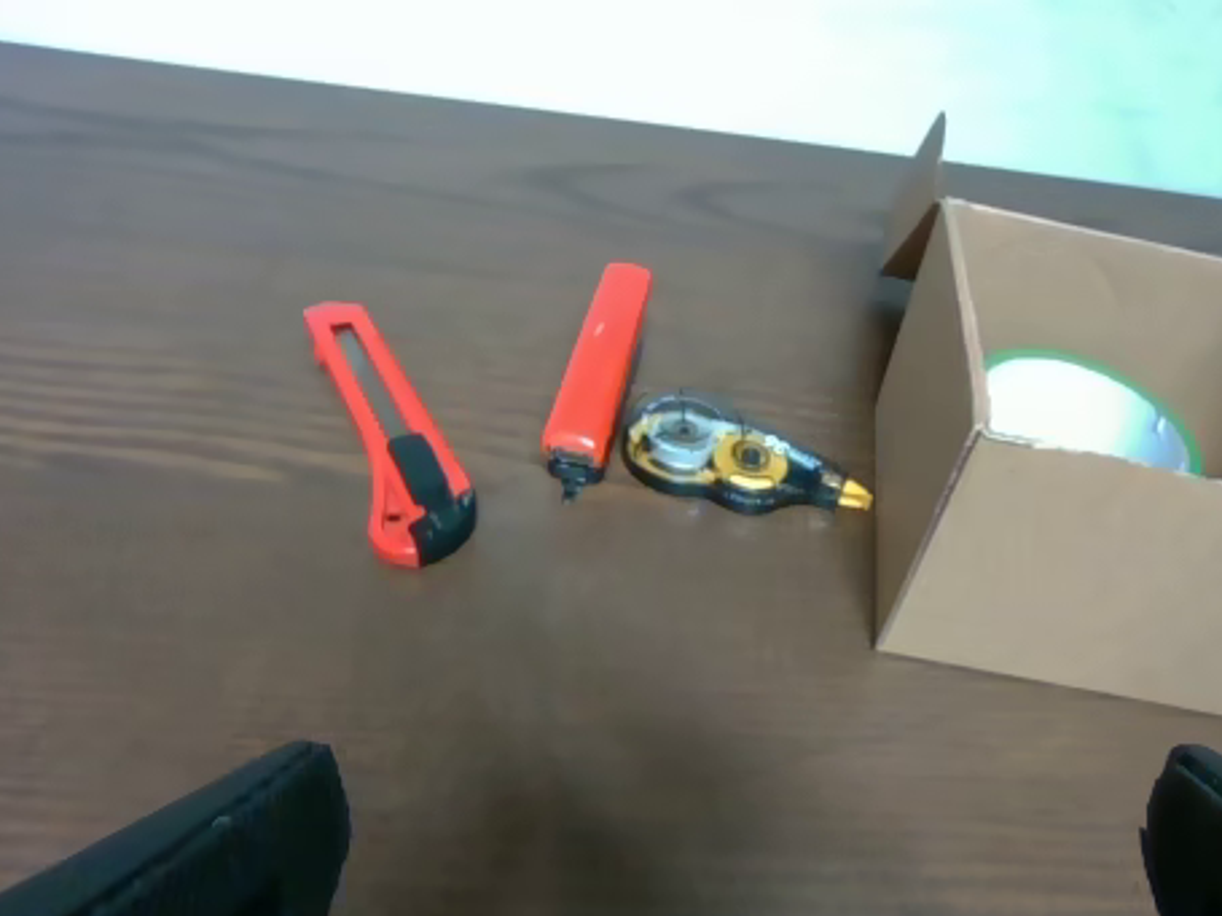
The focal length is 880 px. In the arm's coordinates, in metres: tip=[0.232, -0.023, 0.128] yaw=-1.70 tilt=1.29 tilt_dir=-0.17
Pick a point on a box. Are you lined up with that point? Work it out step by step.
Box: pixel (1217, 605)
Going straight down, the gripper lands: below the picture
Gap right in the picture ≈ 0.159 m
Gap up in the picture ≈ 0.120 m
Picture right, in the arm's axes = (cos(yaw), sin(yaw)) = (cos(-1.70), sin(-1.70)) = (-0.129, -0.992)
Picture up, in the arm's axes = (-sin(yaw), cos(yaw)) = (0.992, -0.129)
Move = gap right × picture right + gap up × picture up = 0.159 × (-0.129, -0.992) + 0.120 × (0.992, -0.129) = (0.099, -0.173) m
Target = tip + move = (0.232, -0.023) + (0.099, -0.173) = (0.331, -0.196) m
Length of the move = √(0.099² + (-0.173)²) = 0.199 m
Lined up (within 0.02 m)? 0.199 ≥ 0.02, so no
